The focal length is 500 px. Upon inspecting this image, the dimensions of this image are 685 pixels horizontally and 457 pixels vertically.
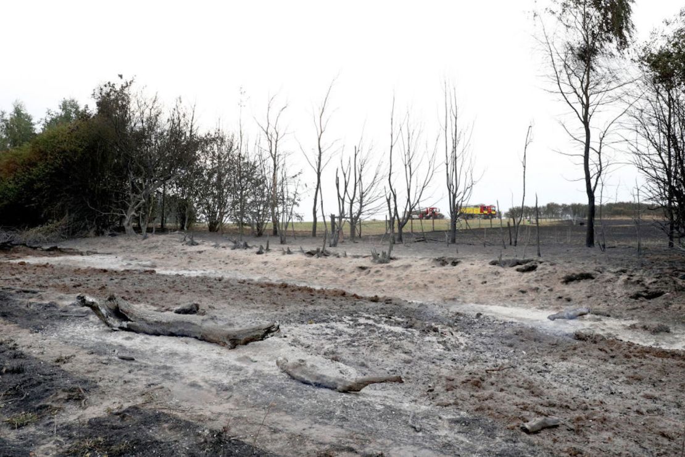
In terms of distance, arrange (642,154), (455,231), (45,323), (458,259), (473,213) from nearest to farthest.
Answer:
(45,323) → (642,154) → (458,259) → (455,231) → (473,213)

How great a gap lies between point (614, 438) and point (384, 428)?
1.94m

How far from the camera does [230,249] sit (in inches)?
740

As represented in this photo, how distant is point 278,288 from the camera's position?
37.3 feet

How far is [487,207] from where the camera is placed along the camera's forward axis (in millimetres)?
45094

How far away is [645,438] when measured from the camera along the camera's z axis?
4.29 m

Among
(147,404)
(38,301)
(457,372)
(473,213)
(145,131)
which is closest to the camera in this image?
(147,404)

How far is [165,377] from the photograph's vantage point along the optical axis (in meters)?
5.03

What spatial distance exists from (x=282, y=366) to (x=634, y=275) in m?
8.43

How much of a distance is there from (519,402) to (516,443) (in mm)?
990

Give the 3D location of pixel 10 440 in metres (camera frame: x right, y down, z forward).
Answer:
(-2.47, 1.57, 3.73)

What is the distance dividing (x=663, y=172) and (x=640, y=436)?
8.22 m

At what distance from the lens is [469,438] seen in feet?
13.2

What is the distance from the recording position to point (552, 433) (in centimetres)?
420

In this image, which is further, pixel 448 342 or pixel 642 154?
pixel 642 154

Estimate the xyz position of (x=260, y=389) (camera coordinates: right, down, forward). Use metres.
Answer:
(-0.78, 1.55, 4.81)

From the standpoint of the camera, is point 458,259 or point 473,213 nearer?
point 458,259

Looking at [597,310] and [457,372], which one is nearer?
[457,372]

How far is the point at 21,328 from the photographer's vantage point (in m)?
6.61

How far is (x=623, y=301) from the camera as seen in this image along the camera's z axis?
9.79m

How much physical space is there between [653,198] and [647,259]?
6.71 feet

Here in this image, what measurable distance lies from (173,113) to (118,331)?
24.2m

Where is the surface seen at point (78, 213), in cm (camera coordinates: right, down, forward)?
(-1462, -84, 2775)
